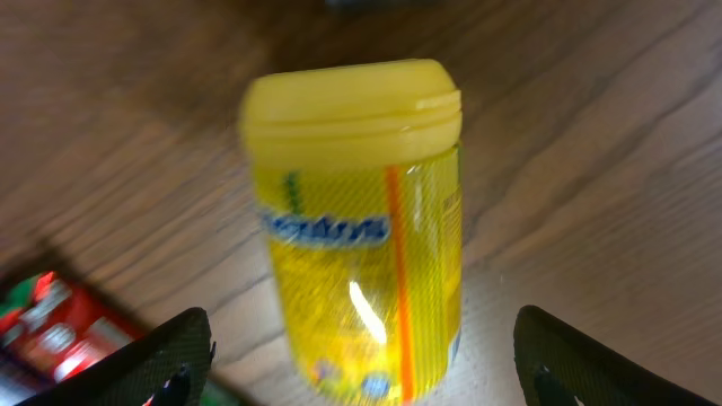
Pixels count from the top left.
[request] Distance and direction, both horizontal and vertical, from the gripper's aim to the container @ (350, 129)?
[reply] 1 mm to the left, 53 mm up
